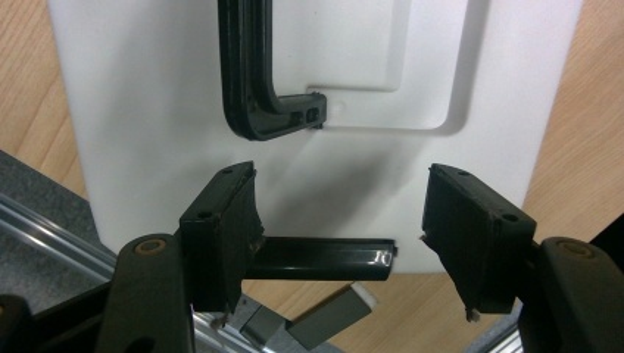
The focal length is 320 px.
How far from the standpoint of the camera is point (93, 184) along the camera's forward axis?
121mm

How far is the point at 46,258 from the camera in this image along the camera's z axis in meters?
0.792

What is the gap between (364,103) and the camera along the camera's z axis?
0.387 ft

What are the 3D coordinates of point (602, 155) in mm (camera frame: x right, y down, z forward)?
(140, -10, 153)

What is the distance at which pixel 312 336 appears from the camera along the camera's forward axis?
6.88 inches

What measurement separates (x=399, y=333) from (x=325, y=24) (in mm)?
166

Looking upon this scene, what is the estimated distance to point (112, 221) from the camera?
0.126 meters

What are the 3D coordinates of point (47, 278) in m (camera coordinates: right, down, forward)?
(-0.676, 0.261, 0.810)

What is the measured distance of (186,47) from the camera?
0.351 ft

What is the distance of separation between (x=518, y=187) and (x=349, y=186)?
6.8cm

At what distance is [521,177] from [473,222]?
0.066 metres

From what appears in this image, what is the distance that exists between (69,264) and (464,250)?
990 millimetres

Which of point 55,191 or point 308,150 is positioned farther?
point 55,191

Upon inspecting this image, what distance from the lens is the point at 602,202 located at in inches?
6.33

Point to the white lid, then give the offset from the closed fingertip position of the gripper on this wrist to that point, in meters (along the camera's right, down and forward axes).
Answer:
[147, 133], offset (-0.069, -0.023, 0.002)

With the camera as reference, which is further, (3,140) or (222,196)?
(3,140)

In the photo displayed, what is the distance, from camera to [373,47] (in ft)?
0.363

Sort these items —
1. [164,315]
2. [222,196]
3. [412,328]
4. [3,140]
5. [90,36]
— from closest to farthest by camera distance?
1. [164,315]
2. [222,196]
3. [90,36]
4. [3,140]
5. [412,328]
